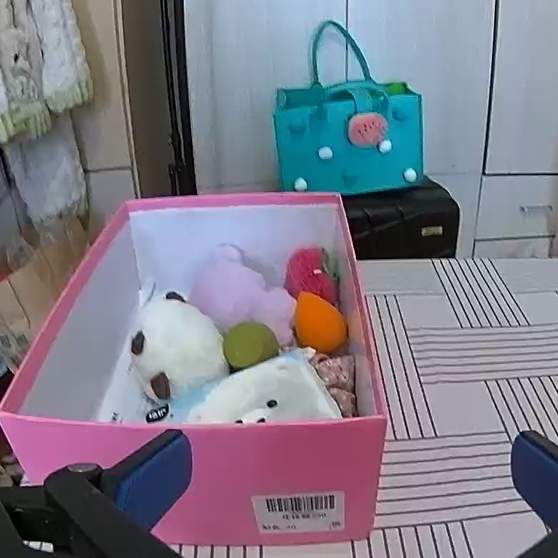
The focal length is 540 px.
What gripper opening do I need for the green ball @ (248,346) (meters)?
0.040 m

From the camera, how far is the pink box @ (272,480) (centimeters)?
26.5 cm

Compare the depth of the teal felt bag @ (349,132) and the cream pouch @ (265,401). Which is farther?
the teal felt bag

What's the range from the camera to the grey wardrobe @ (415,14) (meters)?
1.054 m

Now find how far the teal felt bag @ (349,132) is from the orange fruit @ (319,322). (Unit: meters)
0.663 m

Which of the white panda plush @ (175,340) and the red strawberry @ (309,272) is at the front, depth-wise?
the white panda plush

